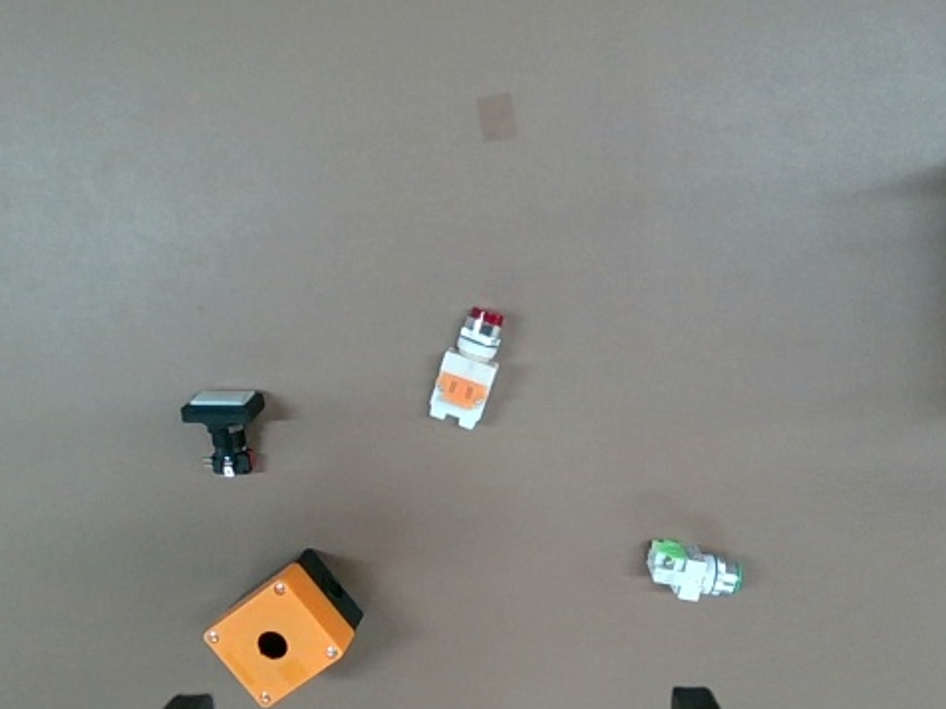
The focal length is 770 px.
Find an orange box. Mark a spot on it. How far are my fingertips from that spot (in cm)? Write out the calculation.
Where the fingertips would meet: pixel (448, 708), depth ≈ 16.4 cm
Orange box: pixel (279, 626), depth ≈ 53.8 cm
Forward = object depth - fingertip depth = 53.8 - 16.4 = 37.4 cm
Right of the fingertips ≈ -14.2 cm
Down from the fingertips ≈ 8.4 cm
Straight-line distance = √(forward² + right² + down²) = √(37.4² + (-14.2)² + 8.4²) = 40.9 cm
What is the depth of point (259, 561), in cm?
59.8
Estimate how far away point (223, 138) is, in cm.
53.2
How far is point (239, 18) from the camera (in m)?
0.515
